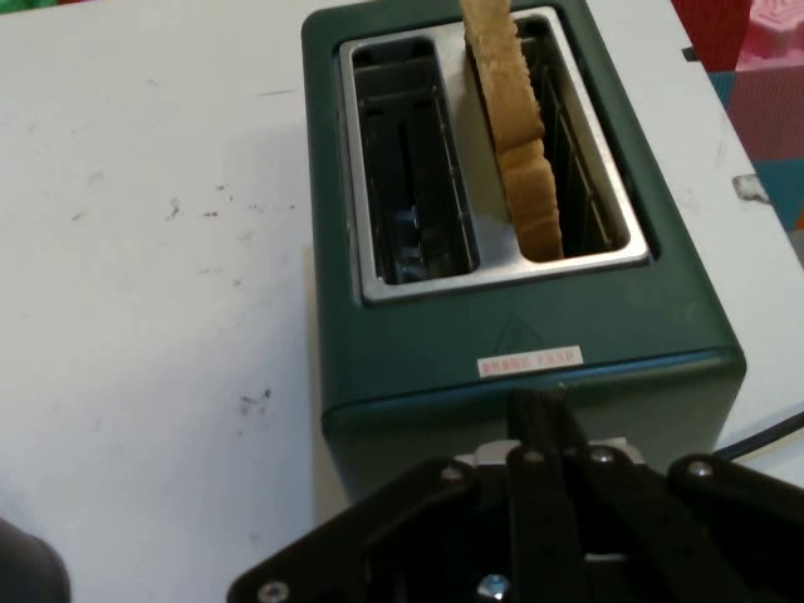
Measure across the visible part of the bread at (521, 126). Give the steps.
Real size: about 1.7 cm
Opposite edges: (491, 134), (542, 122)
Size in the image = sqrt((542 - 491)^2 + (134 - 122)^2) = 52 px
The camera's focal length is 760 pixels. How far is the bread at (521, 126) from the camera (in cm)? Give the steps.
Depth = focal length * real size / size in the image = 760 * 1.7 / 52 = 24.8 cm
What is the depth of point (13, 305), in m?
0.496
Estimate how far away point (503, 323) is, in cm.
23.8
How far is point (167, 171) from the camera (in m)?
0.553
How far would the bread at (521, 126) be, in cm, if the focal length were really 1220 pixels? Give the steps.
Depth = focal length * real size / size in the image = 1220 * 1.7 / 52 = 39.9 cm
